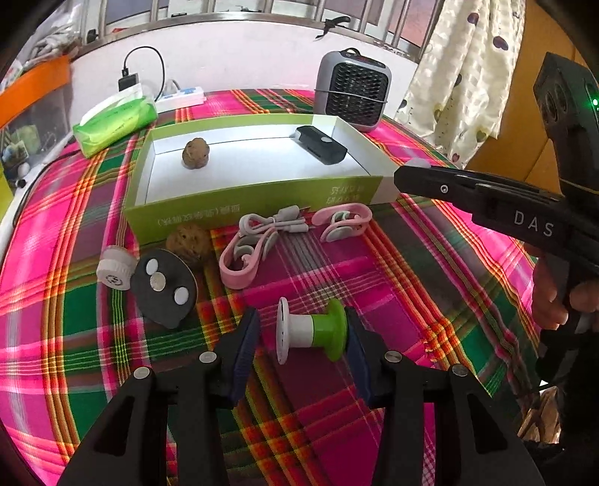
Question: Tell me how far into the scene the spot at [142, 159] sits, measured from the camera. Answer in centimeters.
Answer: 16.3 centimeters.

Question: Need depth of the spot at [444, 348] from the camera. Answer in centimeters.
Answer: 13.2 centimeters.

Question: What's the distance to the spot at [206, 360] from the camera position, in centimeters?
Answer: 7.3 centimeters.

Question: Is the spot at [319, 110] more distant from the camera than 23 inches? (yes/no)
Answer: No.

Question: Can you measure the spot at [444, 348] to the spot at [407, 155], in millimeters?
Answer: 308 millimeters.

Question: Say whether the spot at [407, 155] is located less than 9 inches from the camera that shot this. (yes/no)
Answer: No.

